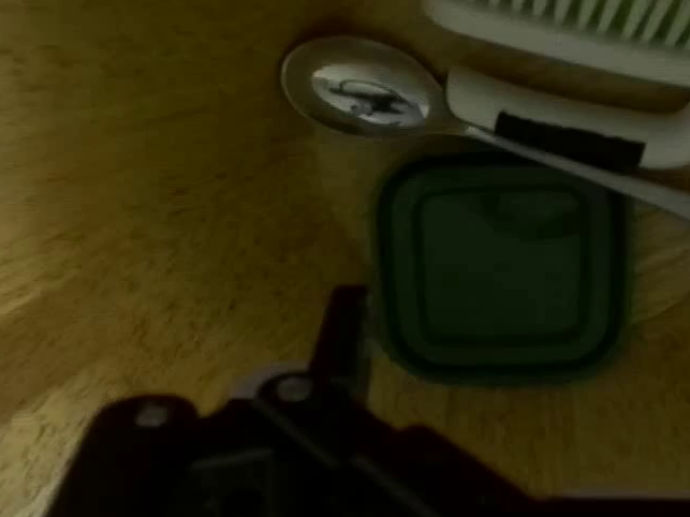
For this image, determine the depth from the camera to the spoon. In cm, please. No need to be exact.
About 26 cm
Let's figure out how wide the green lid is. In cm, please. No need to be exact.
About 9 cm
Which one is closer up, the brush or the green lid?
The brush
